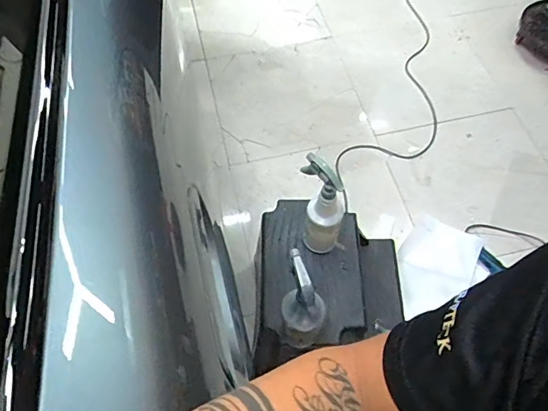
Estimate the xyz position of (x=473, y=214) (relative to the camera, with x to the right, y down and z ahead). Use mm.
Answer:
(777, 35, 1761)

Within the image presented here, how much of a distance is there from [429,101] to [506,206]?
62.5cm

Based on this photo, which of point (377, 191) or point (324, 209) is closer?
point (324, 209)

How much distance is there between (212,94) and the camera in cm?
205.0

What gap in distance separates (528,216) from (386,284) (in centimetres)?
73.9

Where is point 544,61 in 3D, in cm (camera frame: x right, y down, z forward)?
(124.1, -66.3, 207.1)

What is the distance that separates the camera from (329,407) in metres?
0.29

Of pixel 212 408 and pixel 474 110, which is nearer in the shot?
pixel 212 408

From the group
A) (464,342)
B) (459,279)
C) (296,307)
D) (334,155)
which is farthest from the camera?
(334,155)

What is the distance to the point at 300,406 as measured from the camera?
286 mm

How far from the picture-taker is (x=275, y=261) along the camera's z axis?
1.19 meters

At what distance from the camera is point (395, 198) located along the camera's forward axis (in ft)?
5.83

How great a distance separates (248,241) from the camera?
1.77 m

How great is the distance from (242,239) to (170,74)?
73.0cm

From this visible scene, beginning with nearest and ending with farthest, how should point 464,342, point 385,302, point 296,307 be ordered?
point 464,342 < point 296,307 < point 385,302

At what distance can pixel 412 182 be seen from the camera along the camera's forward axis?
182.4 cm

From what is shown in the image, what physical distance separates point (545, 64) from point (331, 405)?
2279mm

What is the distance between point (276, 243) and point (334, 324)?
258 mm

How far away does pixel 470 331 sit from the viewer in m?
0.26

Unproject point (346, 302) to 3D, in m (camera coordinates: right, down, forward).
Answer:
(0.181, 0.243, 1.130)

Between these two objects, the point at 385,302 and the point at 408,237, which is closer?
the point at 385,302

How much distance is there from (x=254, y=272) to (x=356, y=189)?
0.52 m

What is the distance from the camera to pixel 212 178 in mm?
1786
